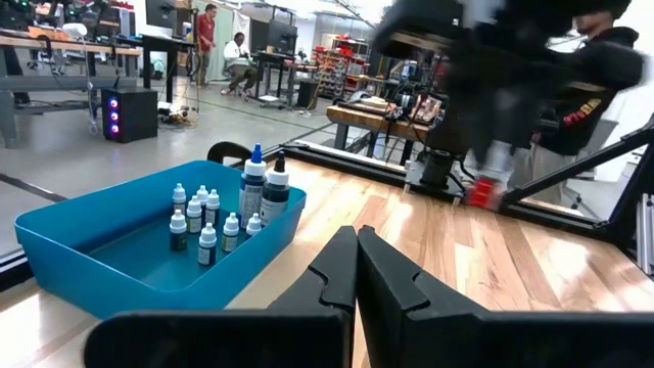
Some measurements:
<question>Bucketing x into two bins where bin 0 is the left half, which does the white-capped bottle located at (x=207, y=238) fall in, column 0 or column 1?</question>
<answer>column 0</answer>
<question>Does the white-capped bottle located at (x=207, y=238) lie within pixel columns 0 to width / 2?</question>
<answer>yes</answer>
